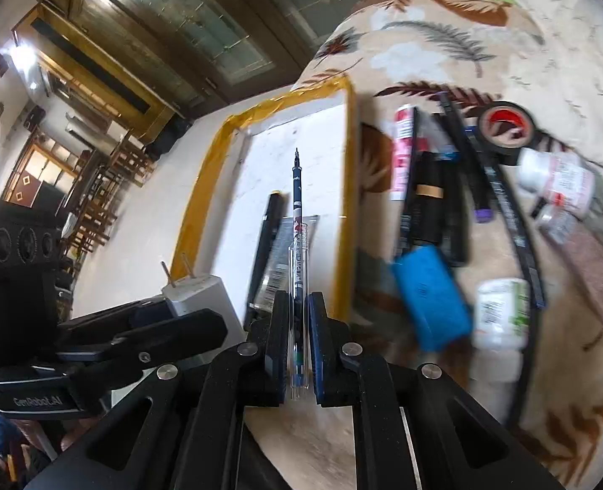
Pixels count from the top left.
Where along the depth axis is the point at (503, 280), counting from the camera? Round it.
I'd say 0.1 m.

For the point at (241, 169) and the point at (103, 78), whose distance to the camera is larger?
The point at (103, 78) is further away.

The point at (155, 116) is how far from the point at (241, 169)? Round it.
It's about 2.6 m.

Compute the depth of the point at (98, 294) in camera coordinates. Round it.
Its depth is about 2.0 m.

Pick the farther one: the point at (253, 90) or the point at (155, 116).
The more distant is the point at (155, 116).

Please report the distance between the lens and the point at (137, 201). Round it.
Close to 2.3 m.

